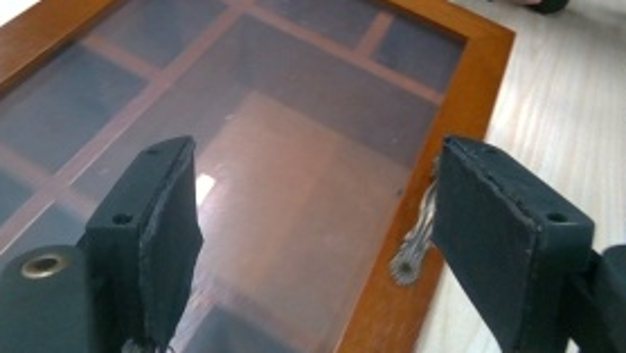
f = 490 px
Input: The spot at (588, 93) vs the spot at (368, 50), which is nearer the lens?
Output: spot at (368, 50)
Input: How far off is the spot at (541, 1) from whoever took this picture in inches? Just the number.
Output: 15.1
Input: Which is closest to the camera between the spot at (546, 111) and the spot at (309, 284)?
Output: spot at (309, 284)
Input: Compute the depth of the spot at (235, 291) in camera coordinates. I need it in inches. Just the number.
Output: 6.6
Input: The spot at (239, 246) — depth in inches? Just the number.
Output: 7.0
